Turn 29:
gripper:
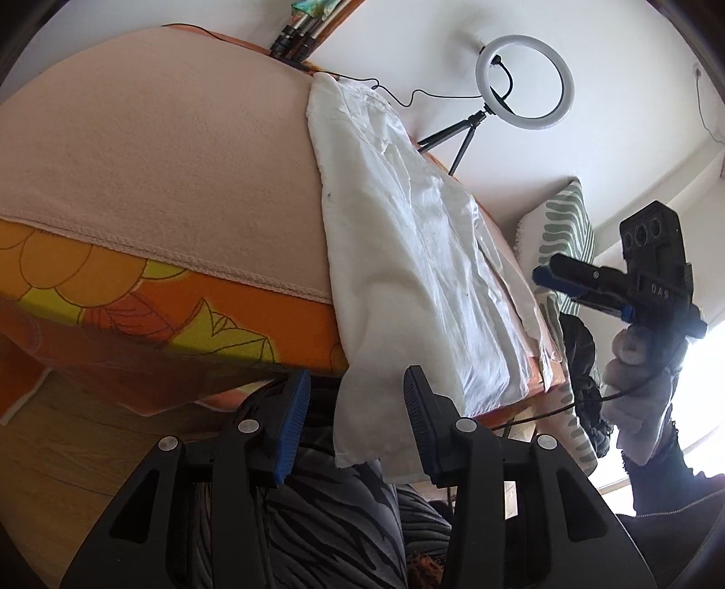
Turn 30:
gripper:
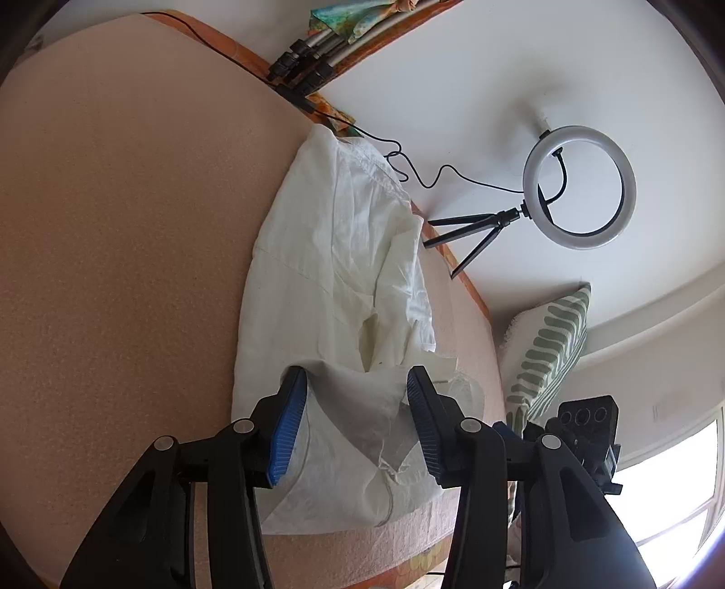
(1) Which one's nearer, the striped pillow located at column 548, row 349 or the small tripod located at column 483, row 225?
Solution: the small tripod
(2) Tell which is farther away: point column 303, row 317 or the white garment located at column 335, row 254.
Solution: the white garment located at column 335, row 254
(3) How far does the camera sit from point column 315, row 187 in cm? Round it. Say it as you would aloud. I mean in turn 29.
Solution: twenty centimetres
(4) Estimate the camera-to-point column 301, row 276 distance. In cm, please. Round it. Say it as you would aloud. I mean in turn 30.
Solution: nineteen centimetres
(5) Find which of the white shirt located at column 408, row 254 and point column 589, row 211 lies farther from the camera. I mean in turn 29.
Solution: point column 589, row 211
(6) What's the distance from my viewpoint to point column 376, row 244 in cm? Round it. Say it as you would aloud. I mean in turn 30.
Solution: thirty-two centimetres
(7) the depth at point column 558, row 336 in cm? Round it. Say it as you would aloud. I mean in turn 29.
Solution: sixty-nine centimetres
